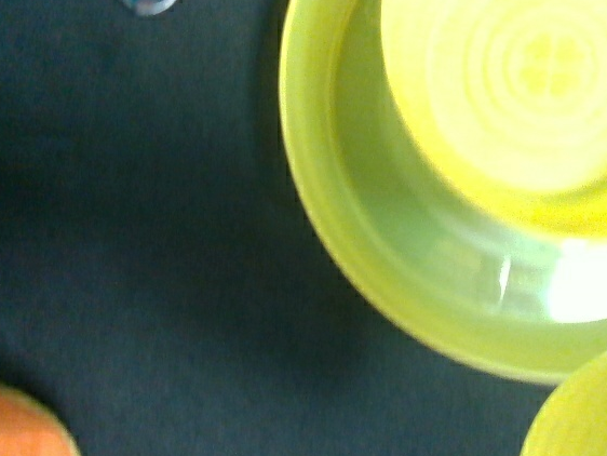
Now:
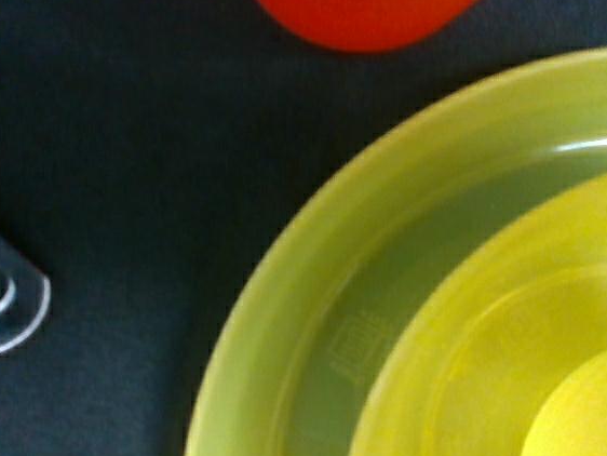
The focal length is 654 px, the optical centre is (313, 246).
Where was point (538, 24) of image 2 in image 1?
out of view
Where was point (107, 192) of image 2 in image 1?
out of view
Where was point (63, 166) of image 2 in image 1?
out of view
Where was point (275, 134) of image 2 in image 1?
out of view
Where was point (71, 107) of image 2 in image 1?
out of view
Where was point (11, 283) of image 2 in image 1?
out of view
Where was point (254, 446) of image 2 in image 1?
[318, 71]
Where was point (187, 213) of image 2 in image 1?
out of view
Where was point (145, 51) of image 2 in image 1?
out of view
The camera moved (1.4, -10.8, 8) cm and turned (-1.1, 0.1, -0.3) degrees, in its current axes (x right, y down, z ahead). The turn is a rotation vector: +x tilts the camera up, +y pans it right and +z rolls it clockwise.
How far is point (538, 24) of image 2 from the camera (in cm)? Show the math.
In image 1: out of view, so can't triangulate
Depth ≈ 14.7 cm
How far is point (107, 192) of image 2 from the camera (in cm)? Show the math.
In image 1: out of view, so can't triangulate
Depth ≈ 15.0 cm
